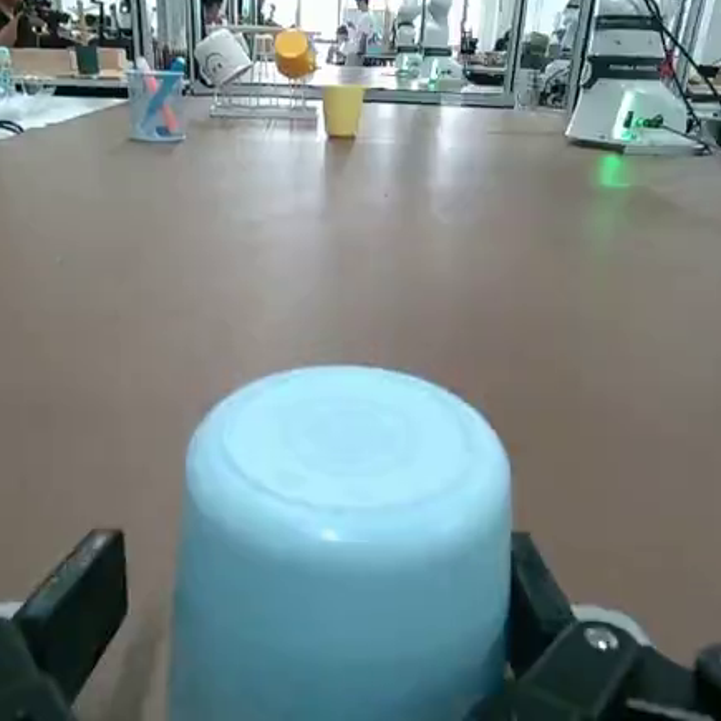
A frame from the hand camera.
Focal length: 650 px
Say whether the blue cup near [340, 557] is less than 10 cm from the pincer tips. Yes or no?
Yes.
